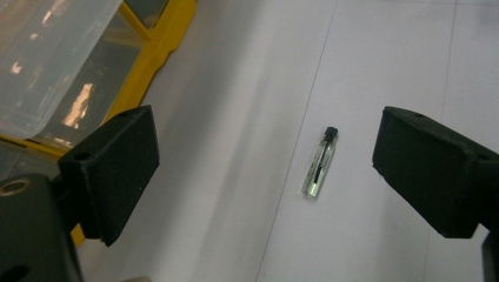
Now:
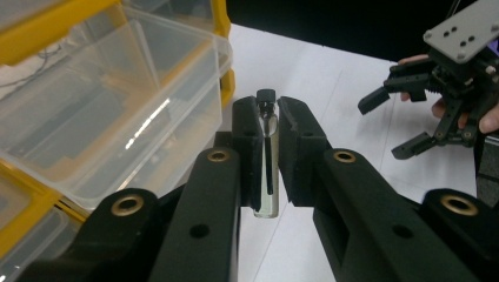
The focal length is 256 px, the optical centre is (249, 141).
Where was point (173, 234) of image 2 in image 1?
on the gripper
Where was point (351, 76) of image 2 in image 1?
out of view
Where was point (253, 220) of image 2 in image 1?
[270, 110]
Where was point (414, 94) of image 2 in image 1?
out of view
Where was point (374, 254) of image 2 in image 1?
on the gripper
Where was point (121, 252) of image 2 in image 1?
on the gripper
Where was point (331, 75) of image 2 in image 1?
out of view
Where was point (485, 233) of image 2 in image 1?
on the gripper
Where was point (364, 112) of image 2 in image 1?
out of view
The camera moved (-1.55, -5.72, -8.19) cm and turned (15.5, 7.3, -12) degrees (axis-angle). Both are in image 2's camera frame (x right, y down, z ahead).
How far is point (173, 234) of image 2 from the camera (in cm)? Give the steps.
Same point in image 1: it moves with the camera, so can't triangulate
Depth by eye ≈ 5.2 cm
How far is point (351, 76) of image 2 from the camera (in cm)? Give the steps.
Same point in image 1: out of view, so can't triangulate
Depth by eye ≈ 44.9 cm
